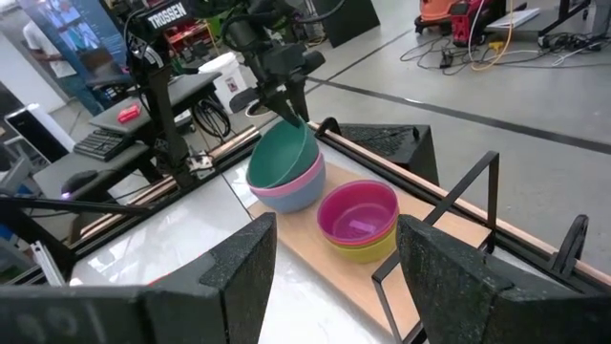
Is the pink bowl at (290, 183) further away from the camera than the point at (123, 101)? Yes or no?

no

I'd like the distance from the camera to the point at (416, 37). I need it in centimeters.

369 centimeters, roughly.

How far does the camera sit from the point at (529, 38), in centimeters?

The camera is 264 centimeters from the point at (529, 38).

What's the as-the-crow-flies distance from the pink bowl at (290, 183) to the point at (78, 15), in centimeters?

It's about 114 centimeters.

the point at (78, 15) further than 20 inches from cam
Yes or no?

yes

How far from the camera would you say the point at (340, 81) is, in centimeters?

Depth: 349 centimeters.

